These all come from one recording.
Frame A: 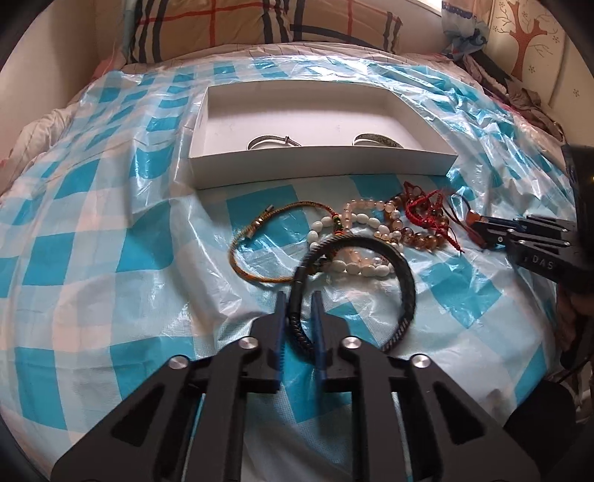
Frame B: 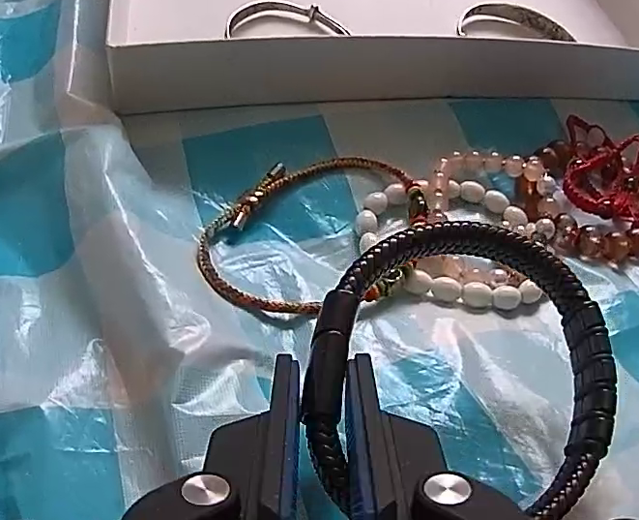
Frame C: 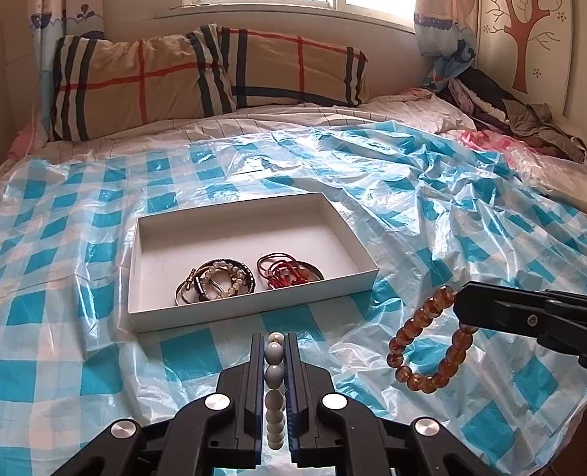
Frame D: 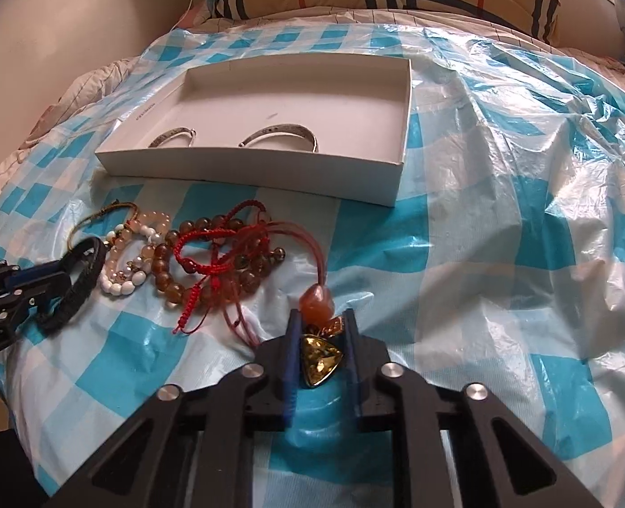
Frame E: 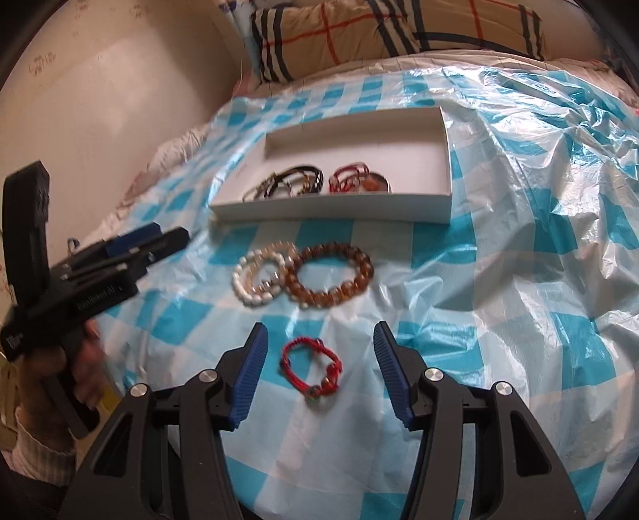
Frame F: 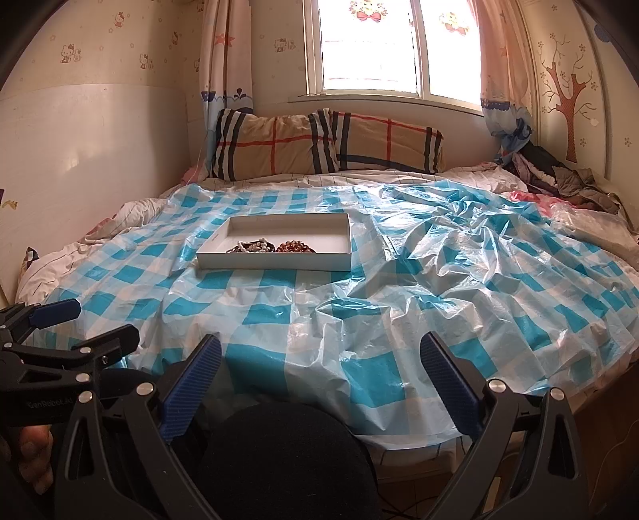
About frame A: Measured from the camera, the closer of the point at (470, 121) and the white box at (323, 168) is the white box at (323, 168).
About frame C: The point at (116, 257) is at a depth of 37.8 cm.
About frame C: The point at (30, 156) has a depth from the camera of 65.4 cm.
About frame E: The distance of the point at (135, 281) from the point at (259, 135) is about 50.4 cm.
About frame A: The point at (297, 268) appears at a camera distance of 13.1 cm.
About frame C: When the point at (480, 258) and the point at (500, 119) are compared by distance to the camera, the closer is the point at (480, 258).
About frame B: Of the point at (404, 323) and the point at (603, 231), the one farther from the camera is the point at (603, 231).
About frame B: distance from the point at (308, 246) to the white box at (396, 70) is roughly 8.8 cm
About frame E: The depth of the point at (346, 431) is 10.7 cm.
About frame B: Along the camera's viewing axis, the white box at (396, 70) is 23.4 cm out.
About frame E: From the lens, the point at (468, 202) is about 18.9 cm away.
